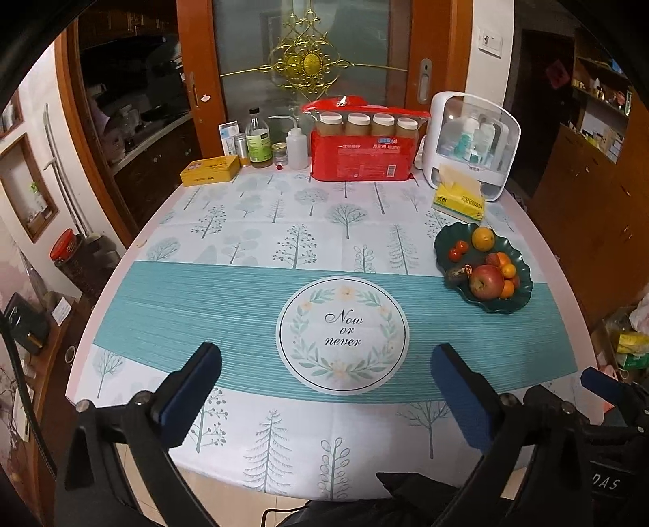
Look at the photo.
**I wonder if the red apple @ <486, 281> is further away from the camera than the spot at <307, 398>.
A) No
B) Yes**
B

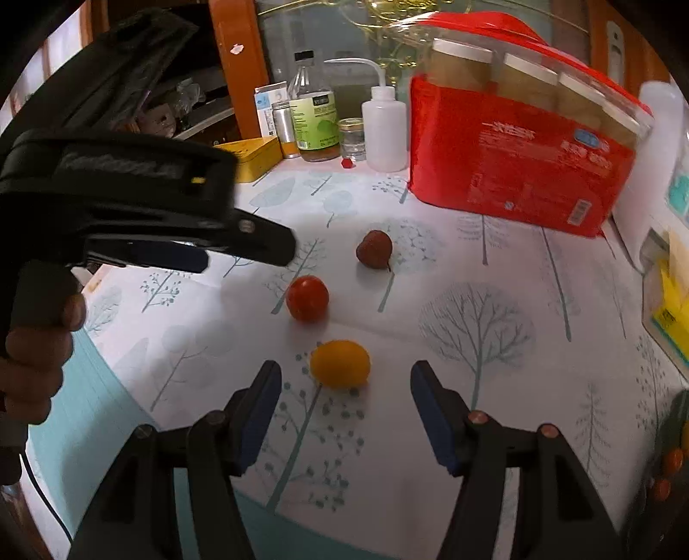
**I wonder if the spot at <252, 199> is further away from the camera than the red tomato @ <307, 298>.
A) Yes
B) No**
A

